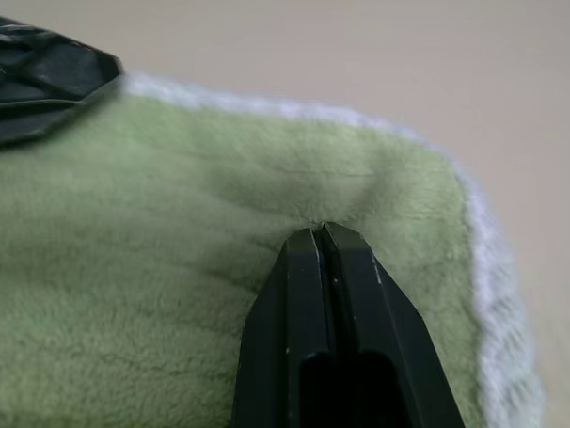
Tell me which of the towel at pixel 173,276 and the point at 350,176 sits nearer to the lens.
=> the towel at pixel 173,276
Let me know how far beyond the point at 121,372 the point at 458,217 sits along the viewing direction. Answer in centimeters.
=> 2.5cm
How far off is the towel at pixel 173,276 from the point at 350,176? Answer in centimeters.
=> 5.6cm
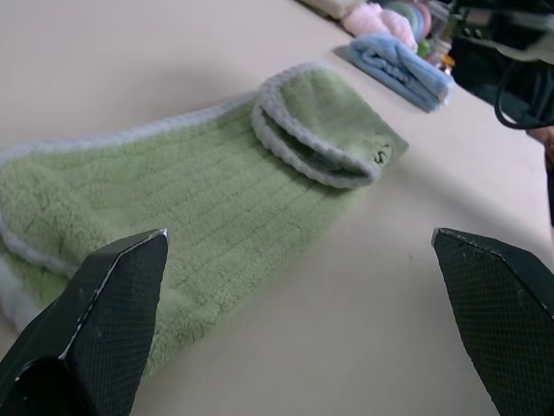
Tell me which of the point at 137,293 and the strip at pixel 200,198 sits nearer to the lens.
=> the point at 137,293
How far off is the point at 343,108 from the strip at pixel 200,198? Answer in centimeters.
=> 17.2cm
